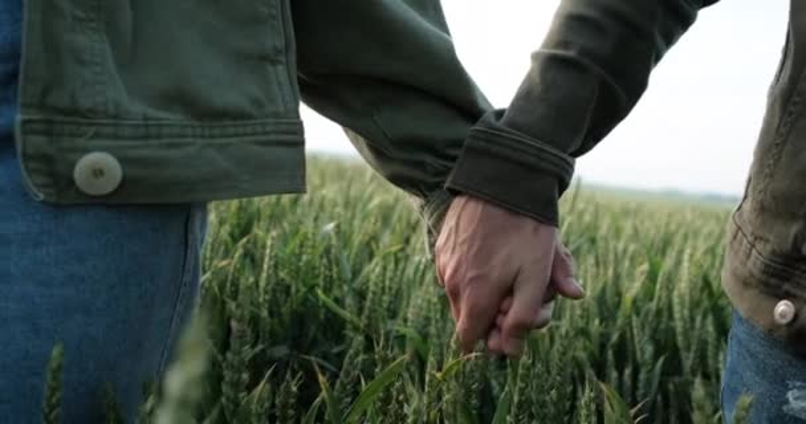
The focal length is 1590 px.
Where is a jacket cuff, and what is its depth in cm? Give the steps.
Location: (512, 170)
Edges: (463, 149), (562, 192)
Apparent size = sqrt((562 - 463)**2 + (192 - 149)**2) = 108 px
Actual size ~ 8.8 cm
Depth = focal length * actual size / apparent size = 1590 * 8.8 / 108 = 129.6 cm
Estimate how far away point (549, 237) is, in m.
1.303
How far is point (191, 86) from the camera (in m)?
1.155
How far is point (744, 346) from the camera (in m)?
1.333
